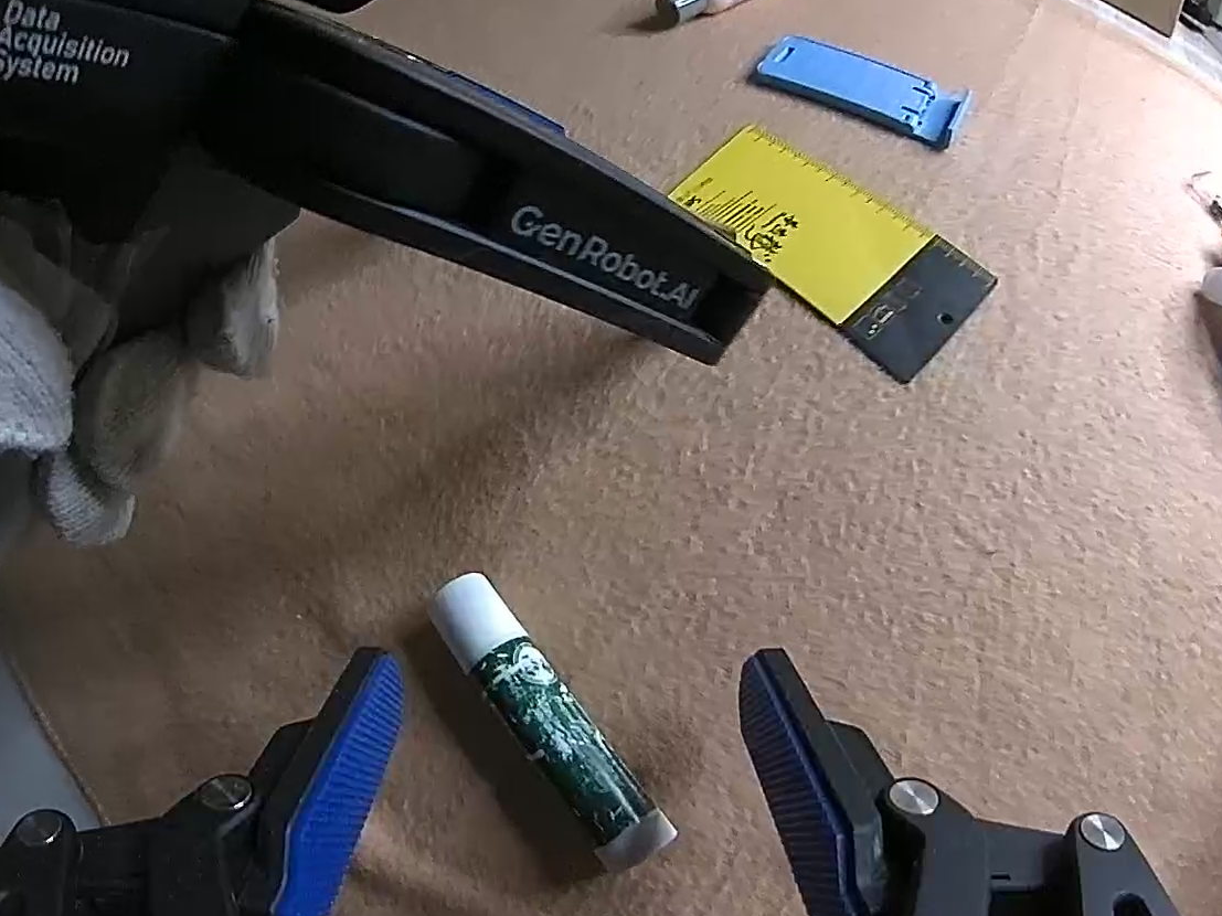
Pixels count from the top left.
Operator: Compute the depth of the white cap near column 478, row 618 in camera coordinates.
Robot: 139 mm
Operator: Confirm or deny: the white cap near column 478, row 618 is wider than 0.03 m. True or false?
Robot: false
